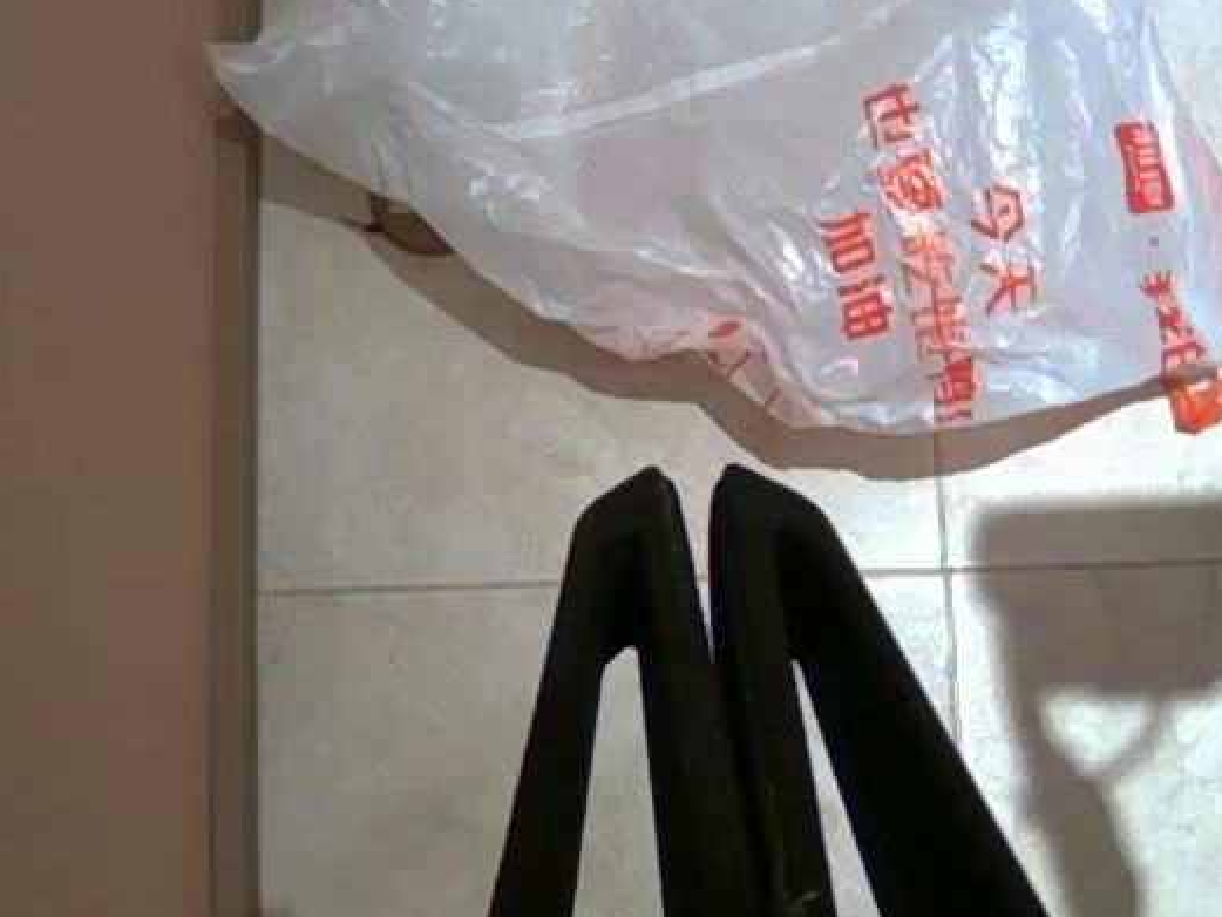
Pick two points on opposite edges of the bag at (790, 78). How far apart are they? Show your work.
Actual size ≈ 37.7 cm
Edge pixels: (221, 78), (1166, 78)
Size in pixels = 1166 - 221 = 945 px
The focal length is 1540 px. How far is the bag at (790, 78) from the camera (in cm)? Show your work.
Depth = focal length * actual size / size in pixels = 1540 * 37.7 / 945 = 61.4 cm
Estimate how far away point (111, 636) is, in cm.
52.0
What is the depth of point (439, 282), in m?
0.706
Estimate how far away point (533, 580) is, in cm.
67.9
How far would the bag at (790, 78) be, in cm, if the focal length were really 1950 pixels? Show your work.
Depth = focal length * actual size / size in pixels = 1950 * 37.7 / 945 = 77.8 cm
